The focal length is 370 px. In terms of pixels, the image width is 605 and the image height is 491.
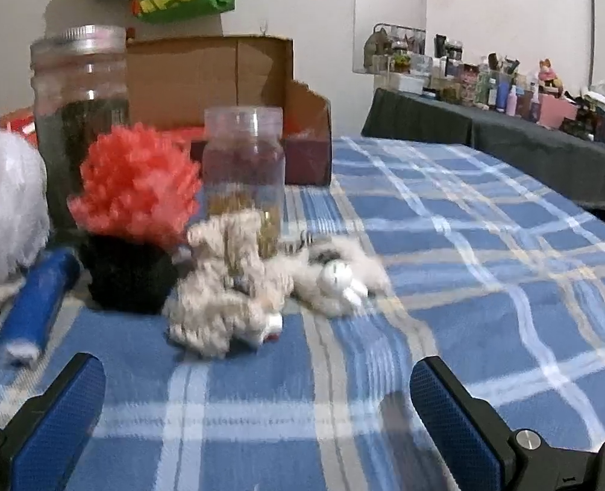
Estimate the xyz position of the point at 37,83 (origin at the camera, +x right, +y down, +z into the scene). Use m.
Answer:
(-0.136, -0.087, 0.145)

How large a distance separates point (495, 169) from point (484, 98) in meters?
1.047

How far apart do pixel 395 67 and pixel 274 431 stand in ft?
4.586

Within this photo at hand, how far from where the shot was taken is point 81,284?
162 mm

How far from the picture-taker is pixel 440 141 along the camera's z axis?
872 millimetres

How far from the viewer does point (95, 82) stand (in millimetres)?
154

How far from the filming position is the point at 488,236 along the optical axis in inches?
9.59

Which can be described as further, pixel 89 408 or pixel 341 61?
pixel 341 61

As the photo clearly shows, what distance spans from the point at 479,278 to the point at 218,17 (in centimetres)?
130.7

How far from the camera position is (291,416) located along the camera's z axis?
0.357ft

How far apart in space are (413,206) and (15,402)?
0.932 ft

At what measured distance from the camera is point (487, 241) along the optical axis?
23.5 centimetres

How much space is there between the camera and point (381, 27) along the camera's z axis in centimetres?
121.3

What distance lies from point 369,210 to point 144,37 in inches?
49.87

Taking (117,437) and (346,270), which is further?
(346,270)

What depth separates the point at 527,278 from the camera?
18.8 cm

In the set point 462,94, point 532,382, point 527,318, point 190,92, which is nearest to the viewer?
point 532,382

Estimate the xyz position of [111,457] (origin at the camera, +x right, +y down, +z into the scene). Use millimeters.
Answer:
(-54, 63, 86)

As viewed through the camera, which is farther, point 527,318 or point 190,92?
point 190,92

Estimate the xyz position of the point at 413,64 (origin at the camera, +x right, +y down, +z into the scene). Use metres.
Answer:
(0.440, -0.683, 1.257)

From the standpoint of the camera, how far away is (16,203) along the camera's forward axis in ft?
0.434

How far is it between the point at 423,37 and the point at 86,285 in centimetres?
149.2

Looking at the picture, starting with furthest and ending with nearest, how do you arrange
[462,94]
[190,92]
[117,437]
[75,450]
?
[462,94]
[190,92]
[117,437]
[75,450]
